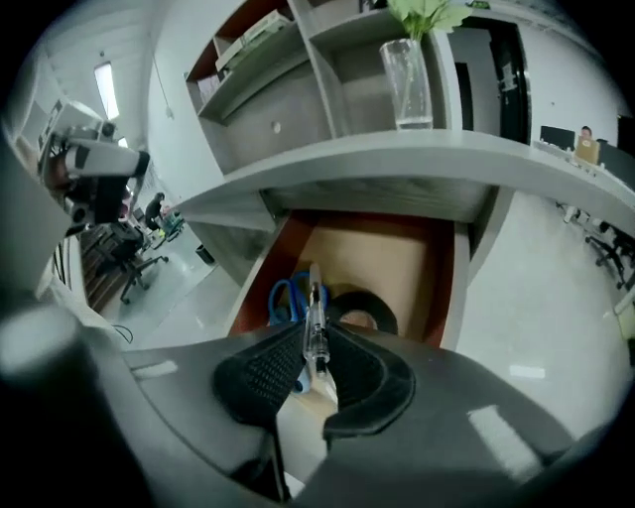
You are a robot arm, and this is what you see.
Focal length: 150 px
Is it more than 2000 millimetres from the camera to the spot at pixel (230, 256)?
[a] No [b] Yes
Answer: a
Looking at this photo, what's the depth of the spot at pixel (221, 133)?
[a] 313 millimetres [b] 567 millimetres [c] 1026 millimetres
Answer: b
Less than 310 millimetres from the camera: is that where the spot at pixel (230, 121) is?
[a] Yes [b] No
Answer: b
Calculate the distance from the spot at pixel (230, 256) to the spot at pixel (230, 121).
[a] 477 millimetres [b] 696 millimetres
Answer: b
the camera and the spot at pixel (264, 268) more than 300 millimetres apart?
[a] Yes [b] No
Answer: b
At what distance from the camera does the spot at pixel (360, 182) appear?
[a] 314 millimetres [b] 185 millimetres [c] 109 millimetres
Answer: c
Is it more than 440 millimetres from the camera to the spot at pixel (189, 265)?
[a] Yes [b] No
Answer: a
